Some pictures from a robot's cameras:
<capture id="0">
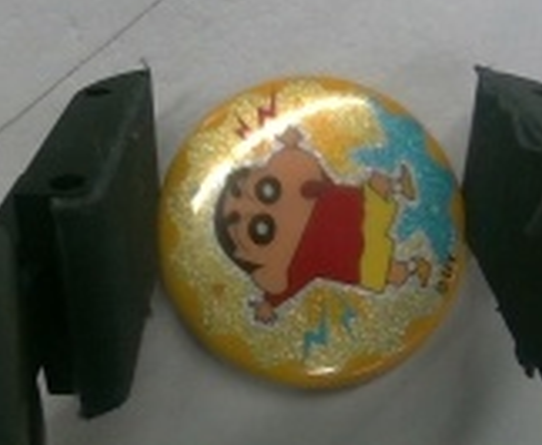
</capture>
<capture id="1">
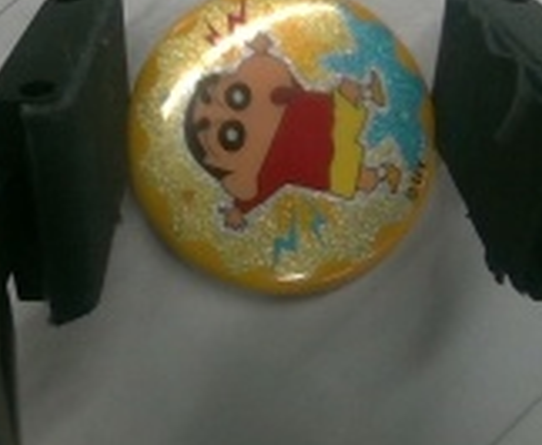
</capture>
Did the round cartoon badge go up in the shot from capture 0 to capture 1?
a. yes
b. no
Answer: a
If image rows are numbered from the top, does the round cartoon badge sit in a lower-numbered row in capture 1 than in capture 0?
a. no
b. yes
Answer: b
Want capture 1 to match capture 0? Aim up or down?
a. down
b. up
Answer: b
